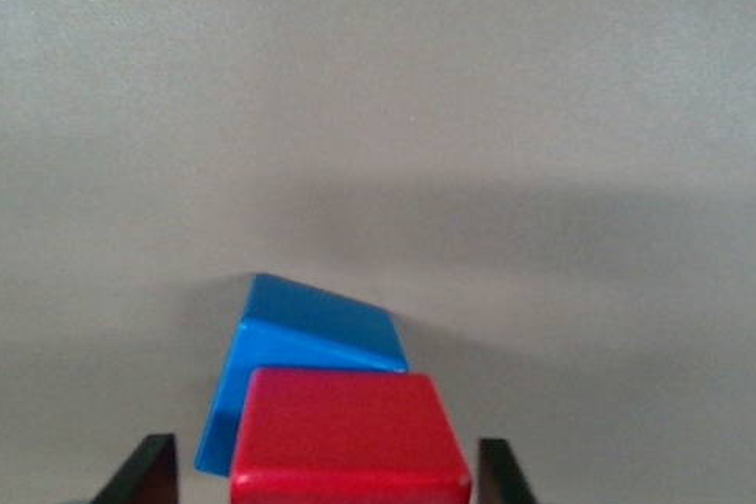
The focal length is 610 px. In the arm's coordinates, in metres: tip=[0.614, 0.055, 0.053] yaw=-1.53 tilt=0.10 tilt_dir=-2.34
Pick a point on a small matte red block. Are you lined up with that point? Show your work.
Small matte red block: at (345, 490)
Going straight down, the gripper lands at: (332, 460)
Gap right in the image ≈ 0.003 m
Gap up in the image ≈ 0.016 m (measured parallel to the ground, though from here the point appears below the landing spot)
Image right, in the arm's axes = (cos(yaw), sin(yaw)) = (cos(-1.53), sin(-1.53)) = (0.041, -0.999)
Image up, in the arm's axes = (-sin(yaw), cos(yaw)) = (0.999, 0.041)
Move = gap right × image right + gap up × image up = 0.003 × (0.041, -0.999) + 0.016 × (0.999, 0.041) = (0.016, -0.002) m
Goal = tip + move = (0.614, 0.055) + (0.016, -0.002) = (0.630, 0.053) m
Length of the move = √(0.016² + (-0.002)²) = 0.016 m
Lined up (within 0.02 m)? 0.016 < 0.02, so yes
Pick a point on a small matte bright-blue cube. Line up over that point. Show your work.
Small matte bright-blue cube: at (314, 320)
Going straight down, the gripper lands at: (332, 460)
Gap right in the image ≈ -0.005 m
Gap up in the image ≈ 0.031 m
Image right, in the arm's axes = (cos(yaw), sin(yaw)) = (cos(-1.53), sin(-1.53)) = (0.041, -0.999)
Image up, in the arm's axes = (-sin(yaw), cos(yaw)) = (0.999, 0.041)
Move = gap right × image right + gap up × image up = -0.005 × (0.041, -0.999) + 0.031 × (0.999, 0.041) = (0.031, 0.006) m
Goal = tip + move = (0.614, 0.055) + (0.031, 0.006) = (0.645, 0.061) m
Length of the move = √(0.031² + 0.006²) = 0.032 m
Lined up before the move (within 0.02 m)? 0.032 ≥ 0.02, so no
